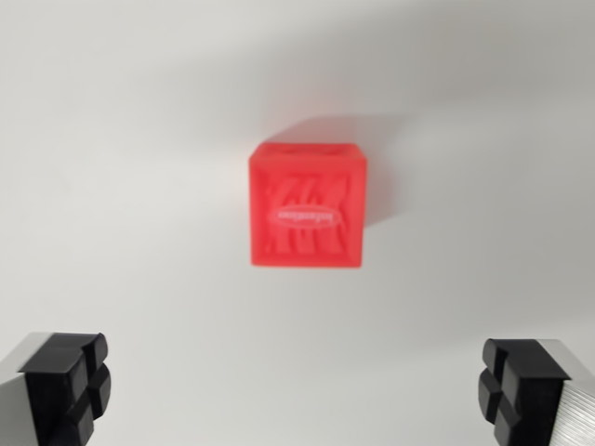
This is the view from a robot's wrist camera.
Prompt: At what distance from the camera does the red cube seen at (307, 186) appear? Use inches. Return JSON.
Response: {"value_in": 8.5}

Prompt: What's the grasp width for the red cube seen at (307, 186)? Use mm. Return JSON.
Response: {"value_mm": 53}

